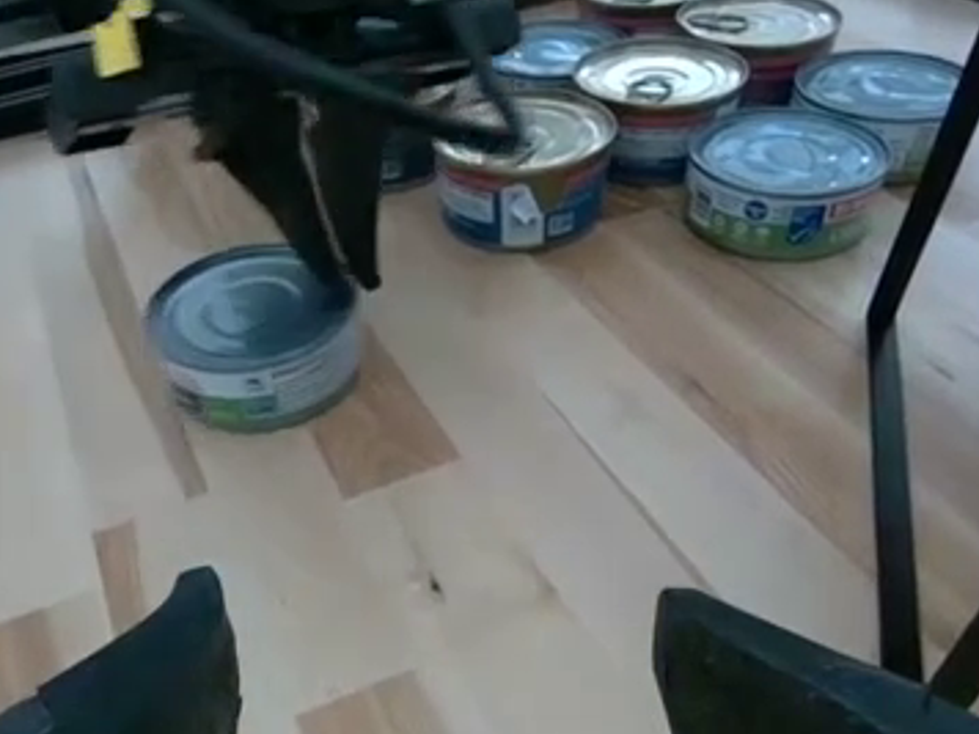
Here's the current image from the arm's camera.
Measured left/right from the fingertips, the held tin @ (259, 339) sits 5.5 cm to the left.
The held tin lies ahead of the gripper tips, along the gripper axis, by 23.6 cm.
